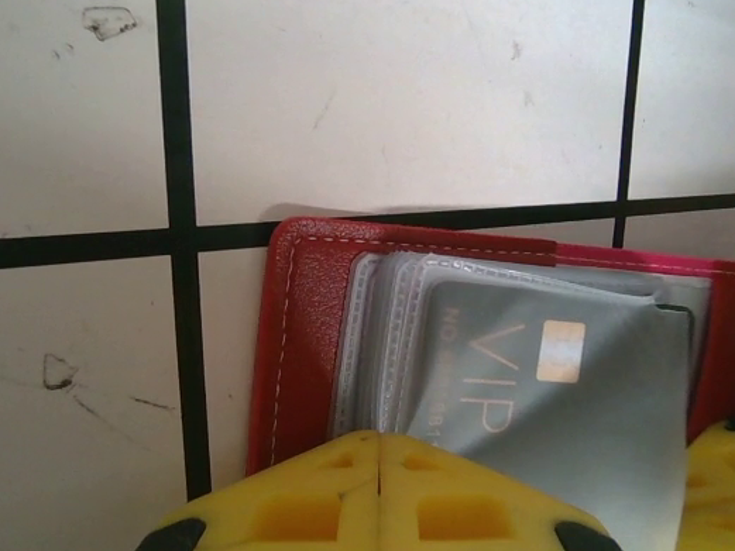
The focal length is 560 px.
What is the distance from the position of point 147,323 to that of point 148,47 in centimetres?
3.9

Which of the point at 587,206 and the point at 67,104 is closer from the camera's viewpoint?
the point at 67,104

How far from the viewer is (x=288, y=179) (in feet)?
0.292

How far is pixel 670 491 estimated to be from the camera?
0.363 feet

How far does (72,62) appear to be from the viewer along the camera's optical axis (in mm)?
72

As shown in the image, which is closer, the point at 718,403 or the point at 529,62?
the point at 529,62

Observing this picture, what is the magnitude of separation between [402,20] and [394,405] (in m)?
0.065

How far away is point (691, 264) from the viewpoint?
0.419 feet

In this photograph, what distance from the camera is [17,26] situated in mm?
68

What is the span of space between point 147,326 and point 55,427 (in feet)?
0.061

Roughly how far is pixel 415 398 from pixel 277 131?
0.162ft

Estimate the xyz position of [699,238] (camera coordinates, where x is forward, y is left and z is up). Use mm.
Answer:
(148, -89, 10)

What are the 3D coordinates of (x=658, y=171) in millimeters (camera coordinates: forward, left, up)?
(134, -71, 26)

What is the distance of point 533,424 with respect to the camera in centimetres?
10.5

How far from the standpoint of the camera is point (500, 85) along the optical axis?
10.6 cm

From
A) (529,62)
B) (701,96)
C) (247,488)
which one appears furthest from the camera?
(701,96)

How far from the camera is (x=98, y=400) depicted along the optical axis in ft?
0.268

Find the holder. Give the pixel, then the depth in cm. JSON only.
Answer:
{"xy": [292, 340], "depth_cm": 9.2}

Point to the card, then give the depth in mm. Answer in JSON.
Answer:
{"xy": [542, 410], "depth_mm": 105}
